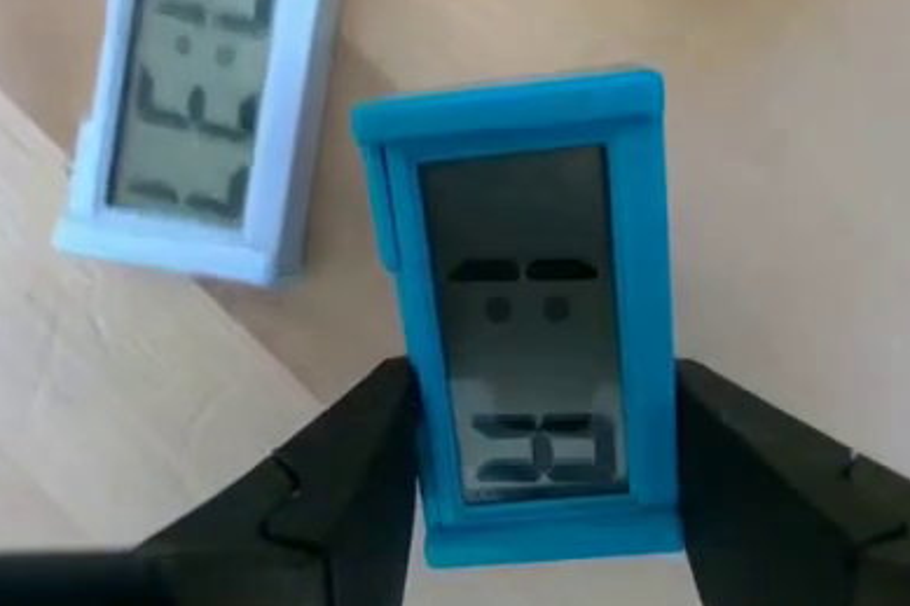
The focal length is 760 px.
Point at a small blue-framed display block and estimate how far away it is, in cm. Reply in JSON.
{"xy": [597, 108], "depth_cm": 8.2}
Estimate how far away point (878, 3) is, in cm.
12.5
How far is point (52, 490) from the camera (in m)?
0.13
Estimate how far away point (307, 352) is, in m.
0.13
